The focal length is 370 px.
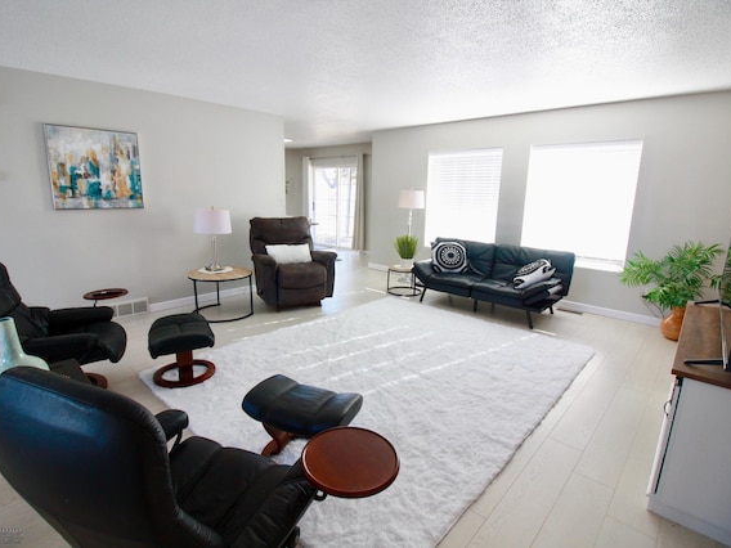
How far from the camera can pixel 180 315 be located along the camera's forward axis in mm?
3040

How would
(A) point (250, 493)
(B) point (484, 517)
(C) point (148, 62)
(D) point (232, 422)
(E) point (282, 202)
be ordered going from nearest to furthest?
(A) point (250, 493) < (B) point (484, 517) < (D) point (232, 422) < (C) point (148, 62) < (E) point (282, 202)

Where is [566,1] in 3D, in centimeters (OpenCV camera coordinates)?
(111, -151, 209)

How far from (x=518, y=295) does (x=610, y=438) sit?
202cm

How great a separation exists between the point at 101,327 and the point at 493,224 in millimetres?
4885

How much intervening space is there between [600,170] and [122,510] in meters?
5.35

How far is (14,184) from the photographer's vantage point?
3360mm

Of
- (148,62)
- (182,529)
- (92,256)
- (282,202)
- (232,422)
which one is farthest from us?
(282,202)

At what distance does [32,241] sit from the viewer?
138 inches

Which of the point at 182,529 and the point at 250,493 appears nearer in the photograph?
the point at 182,529

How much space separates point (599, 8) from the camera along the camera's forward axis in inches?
84.6

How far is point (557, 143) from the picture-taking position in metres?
4.74

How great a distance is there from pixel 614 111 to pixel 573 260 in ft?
5.71

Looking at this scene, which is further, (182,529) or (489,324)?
(489,324)

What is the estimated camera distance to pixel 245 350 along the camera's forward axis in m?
3.32

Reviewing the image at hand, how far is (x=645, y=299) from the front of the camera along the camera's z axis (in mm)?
4297

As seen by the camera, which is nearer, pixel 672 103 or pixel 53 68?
pixel 53 68

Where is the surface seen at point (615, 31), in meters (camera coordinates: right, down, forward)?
(1.60, -1.55, 2.43)

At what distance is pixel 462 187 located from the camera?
18.9ft

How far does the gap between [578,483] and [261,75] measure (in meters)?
3.88

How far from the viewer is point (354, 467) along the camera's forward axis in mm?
1169

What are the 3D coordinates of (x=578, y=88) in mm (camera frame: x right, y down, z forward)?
(2078, -1819, 3697)

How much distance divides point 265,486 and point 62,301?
3.69 meters
